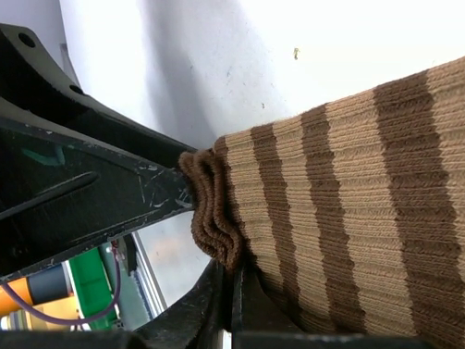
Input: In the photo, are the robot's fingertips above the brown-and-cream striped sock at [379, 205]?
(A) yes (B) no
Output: (B) no
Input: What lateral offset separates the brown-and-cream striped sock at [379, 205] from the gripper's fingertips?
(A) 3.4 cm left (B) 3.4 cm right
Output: (B) 3.4 cm right
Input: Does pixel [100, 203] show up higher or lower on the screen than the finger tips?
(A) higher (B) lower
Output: (A) higher
